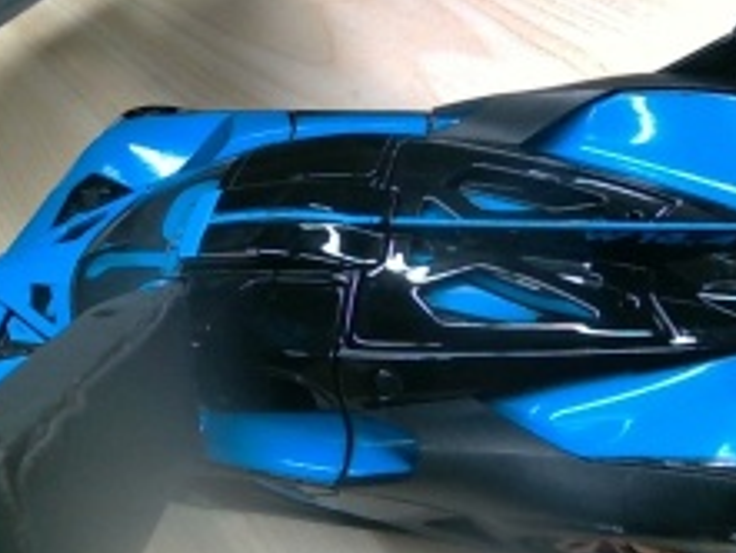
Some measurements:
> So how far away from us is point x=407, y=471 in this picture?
8.8 cm
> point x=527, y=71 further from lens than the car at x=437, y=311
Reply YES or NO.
YES
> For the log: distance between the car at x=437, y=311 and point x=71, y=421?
3.7 cm
